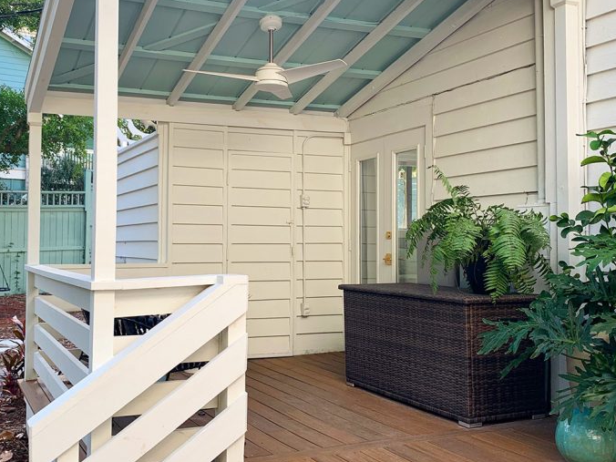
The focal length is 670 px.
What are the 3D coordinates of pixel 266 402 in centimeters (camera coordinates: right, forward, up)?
(-25, 401, -103)

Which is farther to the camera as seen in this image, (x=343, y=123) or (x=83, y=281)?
(x=343, y=123)

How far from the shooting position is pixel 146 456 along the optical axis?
8.89 ft

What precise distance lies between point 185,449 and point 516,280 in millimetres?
1983

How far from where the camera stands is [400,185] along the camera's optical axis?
5119 mm

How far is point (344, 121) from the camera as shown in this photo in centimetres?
590

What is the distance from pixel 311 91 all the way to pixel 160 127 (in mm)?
1283

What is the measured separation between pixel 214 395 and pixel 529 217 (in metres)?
1.91

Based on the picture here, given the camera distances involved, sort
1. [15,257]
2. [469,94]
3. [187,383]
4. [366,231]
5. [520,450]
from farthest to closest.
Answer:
1. [15,257]
2. [366,231]
3. [469,94]
4. [520,450]
5. [187,383]

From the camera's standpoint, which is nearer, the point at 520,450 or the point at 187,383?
the point at 187,383

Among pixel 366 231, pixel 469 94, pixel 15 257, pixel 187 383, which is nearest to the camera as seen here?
pixel 187 383

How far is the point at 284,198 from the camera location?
583 centimetres

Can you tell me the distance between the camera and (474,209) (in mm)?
3948

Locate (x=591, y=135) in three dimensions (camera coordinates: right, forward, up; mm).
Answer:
(1306, 3145, 442)

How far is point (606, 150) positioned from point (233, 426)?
6.90ft

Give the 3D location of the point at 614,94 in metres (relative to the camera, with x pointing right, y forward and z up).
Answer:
(1.53, 3.42, 0.69)

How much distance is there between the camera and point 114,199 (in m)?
2.67

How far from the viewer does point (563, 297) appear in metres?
3.03

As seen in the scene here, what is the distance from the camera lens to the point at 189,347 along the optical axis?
2614 mm

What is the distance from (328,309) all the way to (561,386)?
8.46ft

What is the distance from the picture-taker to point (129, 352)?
249cm

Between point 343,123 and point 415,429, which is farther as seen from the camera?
point 343,123

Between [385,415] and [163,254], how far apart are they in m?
2.56
